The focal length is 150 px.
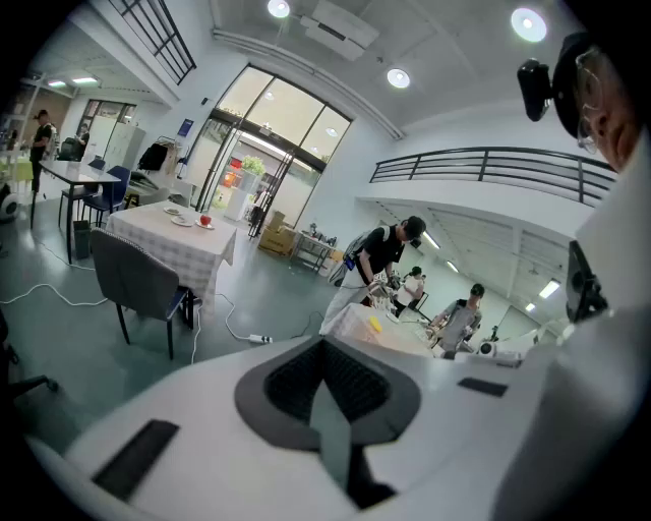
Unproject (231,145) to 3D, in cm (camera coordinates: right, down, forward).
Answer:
(-217.1, -273.8, 279.6)

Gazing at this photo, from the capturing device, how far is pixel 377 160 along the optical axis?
4.063m

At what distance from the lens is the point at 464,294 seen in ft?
13.642

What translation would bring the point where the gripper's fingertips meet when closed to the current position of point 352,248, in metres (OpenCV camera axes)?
(0.263, -0.165, 1.305)

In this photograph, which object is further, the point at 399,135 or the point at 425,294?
the point at 425,294

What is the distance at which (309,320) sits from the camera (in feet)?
6.199

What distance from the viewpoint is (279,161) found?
358.2cm

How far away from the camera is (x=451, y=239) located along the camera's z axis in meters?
3.700

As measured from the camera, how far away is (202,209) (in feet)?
9.710

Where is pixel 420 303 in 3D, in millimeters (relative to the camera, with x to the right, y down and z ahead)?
(3852, 1712, 5386)

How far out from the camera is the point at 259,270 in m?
2.426

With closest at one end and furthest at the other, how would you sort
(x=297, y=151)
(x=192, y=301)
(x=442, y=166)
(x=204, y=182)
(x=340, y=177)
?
(x=192, y=301), (x=442, y=166), (x=204, y=182), (x=297, y=151), (x=340, y=177)

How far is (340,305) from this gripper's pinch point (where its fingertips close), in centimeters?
153.1

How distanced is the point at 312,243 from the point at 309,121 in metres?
3.404

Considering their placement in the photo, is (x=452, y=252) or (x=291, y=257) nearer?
(x=291, y=257)

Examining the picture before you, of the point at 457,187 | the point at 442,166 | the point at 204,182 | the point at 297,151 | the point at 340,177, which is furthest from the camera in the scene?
the point at 340,177

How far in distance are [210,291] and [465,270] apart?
6.637m

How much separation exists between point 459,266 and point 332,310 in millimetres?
5452

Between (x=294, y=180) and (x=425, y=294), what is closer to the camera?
(x=294, y=180)

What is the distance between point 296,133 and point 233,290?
410.3 cm

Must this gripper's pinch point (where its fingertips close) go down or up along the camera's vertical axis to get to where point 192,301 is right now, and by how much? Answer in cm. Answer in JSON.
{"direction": "down", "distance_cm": 23.7}

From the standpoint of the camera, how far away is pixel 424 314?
511.2cm

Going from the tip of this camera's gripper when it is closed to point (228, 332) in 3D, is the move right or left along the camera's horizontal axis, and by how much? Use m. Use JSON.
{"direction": "left", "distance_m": 0.809}

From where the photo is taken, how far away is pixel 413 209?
3.393 metres

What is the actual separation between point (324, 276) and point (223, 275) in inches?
94.38

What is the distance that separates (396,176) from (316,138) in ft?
7.743

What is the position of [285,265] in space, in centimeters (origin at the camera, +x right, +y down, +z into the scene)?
(-80.7, 9.4, 319.7)
